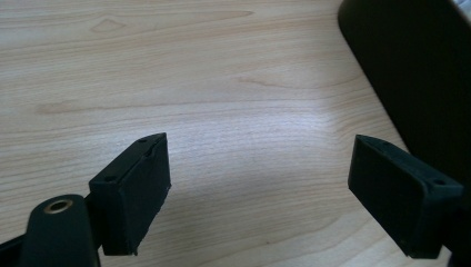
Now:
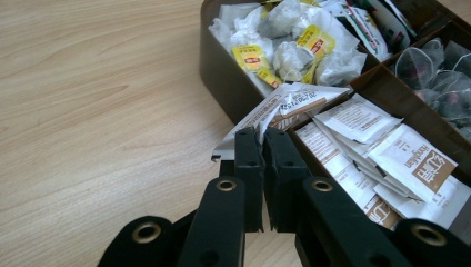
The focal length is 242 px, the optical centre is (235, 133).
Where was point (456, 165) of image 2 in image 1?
out of view
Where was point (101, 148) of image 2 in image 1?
[215, 72]
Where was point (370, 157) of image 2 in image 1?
out of view
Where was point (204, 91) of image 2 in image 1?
[341, 41]
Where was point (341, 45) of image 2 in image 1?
out of view
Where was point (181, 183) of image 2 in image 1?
[300, 138]
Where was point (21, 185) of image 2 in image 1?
[127, 87]
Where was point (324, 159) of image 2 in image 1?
out of view
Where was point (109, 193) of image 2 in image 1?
[215, 124]
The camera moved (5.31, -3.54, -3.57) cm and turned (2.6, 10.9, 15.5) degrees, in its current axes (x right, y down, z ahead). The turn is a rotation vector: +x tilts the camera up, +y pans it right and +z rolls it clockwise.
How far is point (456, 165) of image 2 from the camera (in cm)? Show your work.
Same point in image 1: out of view, so can't triangulate
Depth ≈ 19.3 cm
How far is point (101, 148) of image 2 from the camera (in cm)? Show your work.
Same point in image 1: (215, 72)
Lens distortion: small
With the camera's turn undone = (215, 72) rotated by (-2.6, -10.9, -15.5) degrees = (153, 95)
Disparity in y = 95 - 148 = -53 px
Pixels from centre = 95 - 133 = -38 px
Depth = (focal length × move down - pixels from centre × move ahead) / disparity = (242 × (-3.54) - (-38) × (-3.57)) / (-53) = (-856.68 - 135.66) / (-53) = -992.34 / (-53) = 18.7 cm
